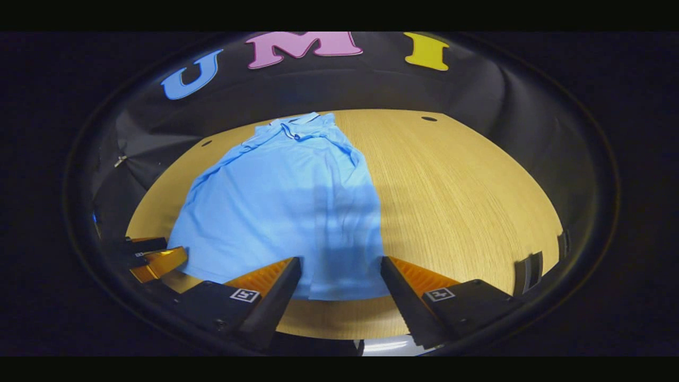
What depth would a depth sensor at the camera report for the point at <335, 249> in centimetres? Answer in a sentence.
The point at <335, 249> lies at roughly 18.0 centimetres from the camera.
How much is the distance from the shirt at <286, 207> to the point at <482, 171> in centimetres? Answer in a sentence.
The vector from the shirt at <286, 207> to the point at <482, 171> has a length of 39.3 centimetres.
Would you say the point at <482, 171> sits under 10 centimetres away from the camera?
nope
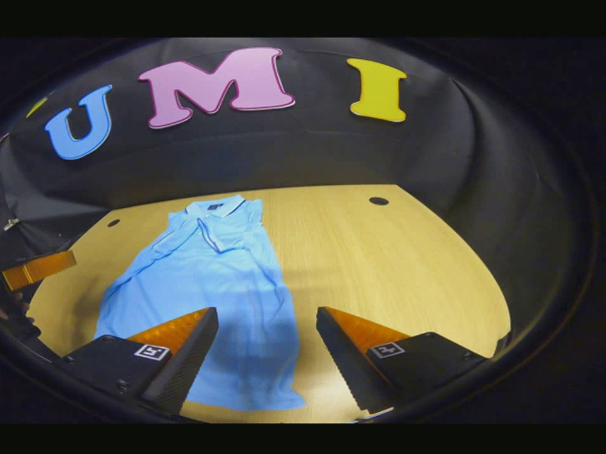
What depth would a depth sensor at the camera report for the light blue polo shirt at <213, 284> in centimetres? Answer in a sentence.
The light blue polo shirt at <213, 284> lies at roughly 31.6 centimetres from the camera.
How much is the distance from the point at <187, 116> to the table at <396, 265> in centimetres? Answer in a sentence.
The vector from the point at <187, 116> to the table at <396, 265> has a length of 60.3 centimetres.
Would you say the table at <396, 265> sits under 50 centimetres away from the camera?
yep
